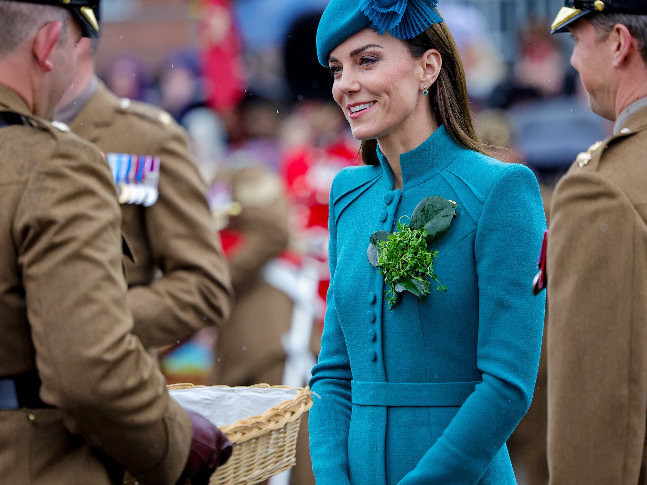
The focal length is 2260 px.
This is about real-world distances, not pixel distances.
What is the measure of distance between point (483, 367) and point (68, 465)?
1.05 m

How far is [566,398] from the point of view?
4.88 m

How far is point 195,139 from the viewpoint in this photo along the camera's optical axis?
19688 millimetres

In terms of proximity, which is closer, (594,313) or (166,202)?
(594,313)

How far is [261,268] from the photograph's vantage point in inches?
539

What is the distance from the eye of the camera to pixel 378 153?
664cm

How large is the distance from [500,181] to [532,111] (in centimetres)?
1367

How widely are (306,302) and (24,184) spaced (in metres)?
8.68

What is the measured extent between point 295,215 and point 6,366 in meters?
11.8

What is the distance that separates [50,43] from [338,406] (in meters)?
1.41

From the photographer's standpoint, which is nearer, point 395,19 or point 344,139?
point 395,19

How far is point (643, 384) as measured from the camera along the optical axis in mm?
4796

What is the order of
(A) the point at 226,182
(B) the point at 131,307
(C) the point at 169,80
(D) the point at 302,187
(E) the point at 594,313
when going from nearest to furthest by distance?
(E) the point at 594,313
(B) the point at 131,307
(A) the point at 226,182
(D) the point at 302,187
(C) the point at 169,80

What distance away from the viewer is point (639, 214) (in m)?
4.84

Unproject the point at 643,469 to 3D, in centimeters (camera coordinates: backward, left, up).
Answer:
(-496, -70, -50)

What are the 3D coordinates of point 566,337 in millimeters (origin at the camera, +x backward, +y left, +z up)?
(-4896, -526, -206)

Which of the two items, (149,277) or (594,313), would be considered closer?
(594,313)

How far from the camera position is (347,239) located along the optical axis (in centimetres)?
645

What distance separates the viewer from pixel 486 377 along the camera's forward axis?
560cm

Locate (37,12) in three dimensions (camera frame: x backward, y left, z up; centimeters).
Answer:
(-564, 71, 57)

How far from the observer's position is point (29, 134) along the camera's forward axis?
17.5ft

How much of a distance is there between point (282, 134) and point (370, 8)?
17380 millimetres

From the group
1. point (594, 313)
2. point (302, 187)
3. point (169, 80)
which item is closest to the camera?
point (594, 313)
